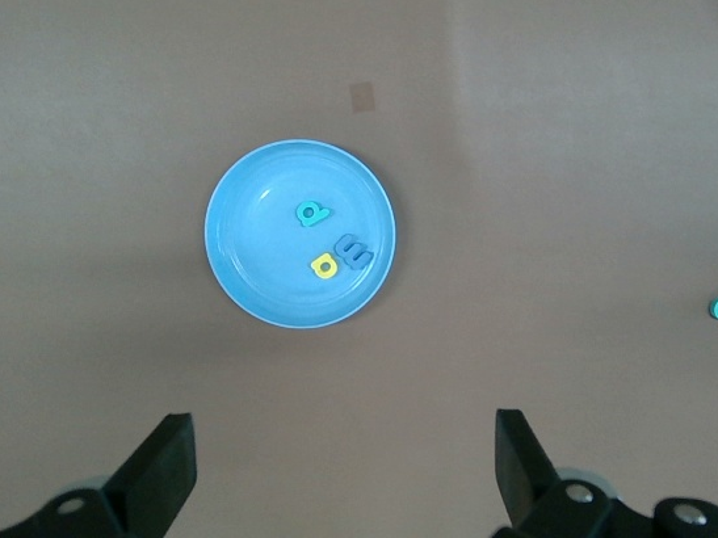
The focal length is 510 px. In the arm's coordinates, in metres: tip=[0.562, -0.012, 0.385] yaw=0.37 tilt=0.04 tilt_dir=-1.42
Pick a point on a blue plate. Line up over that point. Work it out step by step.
Blue plate: pixel (301, 222)
Where the gripper would land: (373, 241)
Gap right in the image ≈ -0.077 m
Gap up in the image ≈ 0.021 m
Image right, in the arm's axes = (cos(yaw), sin(yaw)) = (cos(0.37), sin(0.37)) = (0.932, 0.362)
Image up, in the arm's axes = (-sin(yaw), cos(yaw)) = (-0.362, 0.932)
Move = gap right × image right + gap up × image up = -0.077 × (0.932, 0.362) + 0.021 × (-0.362, 0.932) = (-0.079, -0.008) m
New position = tip + move = (0.562, -0.012) + (-0.079, -0.008) = (0.483, -0.020) m
Distance to move = √((-0.079)² + (-0.008)²) = 0.079 m
Lined up already (within 0.02 m)? 0.079 ≥ 0.02, so no
